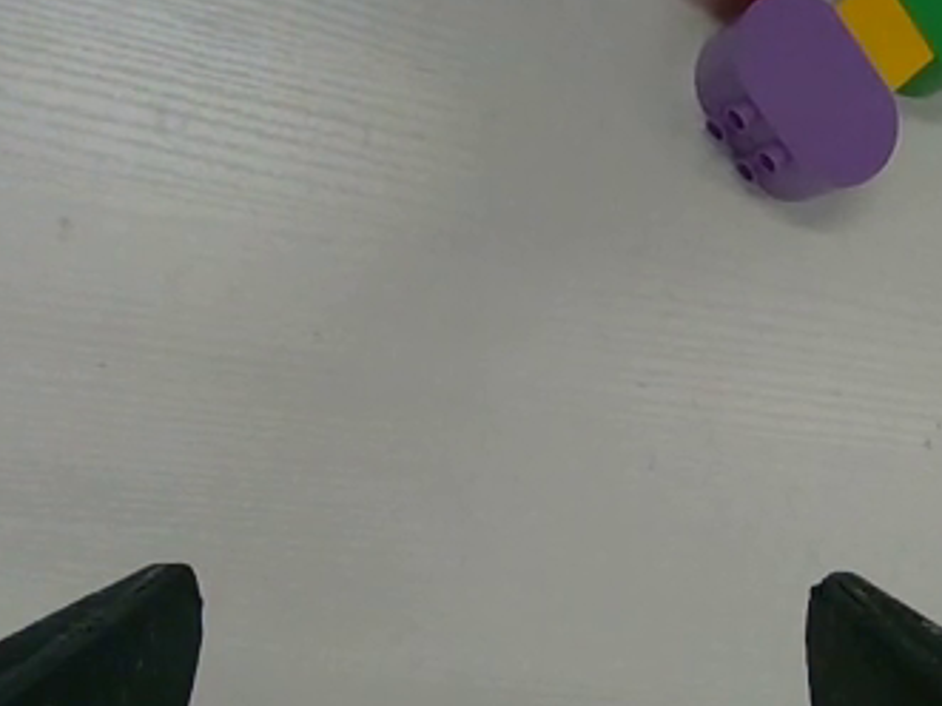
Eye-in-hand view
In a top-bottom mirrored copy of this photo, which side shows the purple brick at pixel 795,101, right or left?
Right

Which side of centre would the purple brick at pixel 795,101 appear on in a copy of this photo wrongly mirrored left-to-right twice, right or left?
Right

